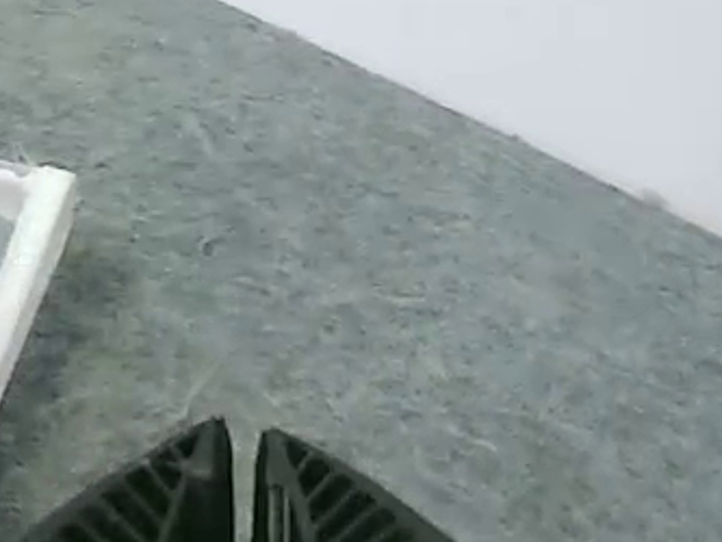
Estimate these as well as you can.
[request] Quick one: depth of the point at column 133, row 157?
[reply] 0.353 meters.
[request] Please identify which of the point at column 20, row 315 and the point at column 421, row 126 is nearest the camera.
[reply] The point at column 20, row 315.
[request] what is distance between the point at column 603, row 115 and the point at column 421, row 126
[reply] 0.077 meters.
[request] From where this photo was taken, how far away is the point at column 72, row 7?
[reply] 0.419 meters.
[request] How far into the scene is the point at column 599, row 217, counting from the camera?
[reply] 0.399 meters.
